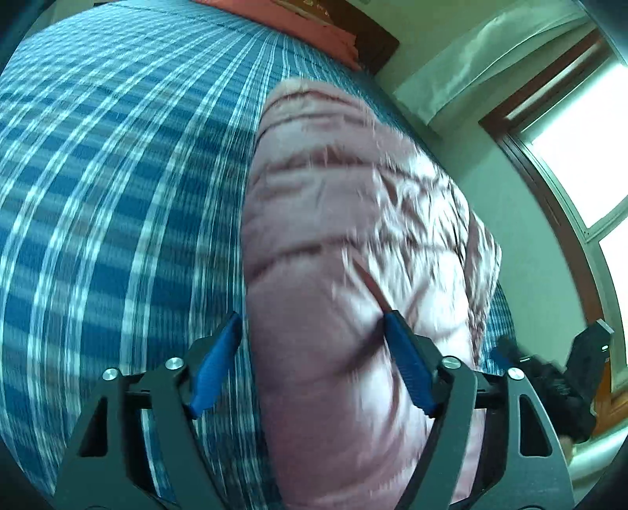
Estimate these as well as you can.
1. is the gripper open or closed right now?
the gripper is open, with a gap between its two fingers.
2. Measure the straight-line distance from the plaid bed located at [117, 195] to point [437, 172]. (Unit: inches)
Looks like 9.9 inches.
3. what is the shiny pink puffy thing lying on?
the blue plaid bedding
4. Who's closer to the camera, the plaid bed located at [117, 195] or point [514, 181]?
I'd say the plaid bed located at [117, 195].
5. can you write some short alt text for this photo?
a robot gripper reaches over a shiny pink quilted item on a bed with blue plaid bedding.
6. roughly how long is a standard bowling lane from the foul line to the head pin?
about 60 feet
7. Which is closest to the camera between point [408, 285] and point [437, 172]?
Point [408, 285] is nearer.
8. Camera-to-point [420, 246] range (inches)?
5.4 inches.
